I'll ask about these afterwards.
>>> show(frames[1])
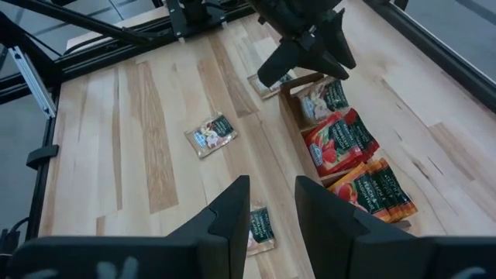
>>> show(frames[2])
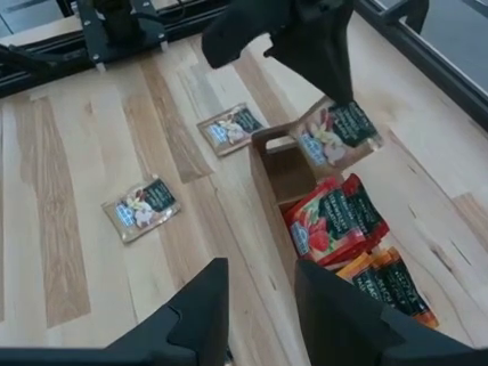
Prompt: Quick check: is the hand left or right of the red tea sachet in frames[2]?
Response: Left.

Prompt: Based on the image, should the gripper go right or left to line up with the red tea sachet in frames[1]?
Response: Right.

